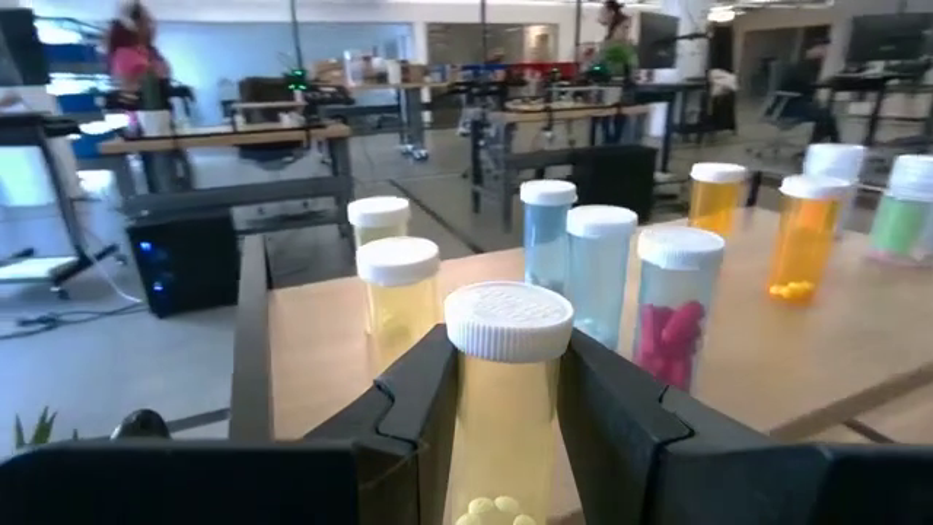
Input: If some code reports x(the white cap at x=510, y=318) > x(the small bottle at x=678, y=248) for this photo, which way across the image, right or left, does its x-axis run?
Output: left
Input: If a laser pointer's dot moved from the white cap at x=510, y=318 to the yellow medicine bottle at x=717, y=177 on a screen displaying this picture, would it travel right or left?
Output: right
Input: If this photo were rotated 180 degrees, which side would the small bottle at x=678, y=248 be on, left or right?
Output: left
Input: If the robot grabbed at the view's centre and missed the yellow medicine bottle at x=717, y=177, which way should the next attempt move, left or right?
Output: right
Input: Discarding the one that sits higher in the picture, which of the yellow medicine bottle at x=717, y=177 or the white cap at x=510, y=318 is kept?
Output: the white cap
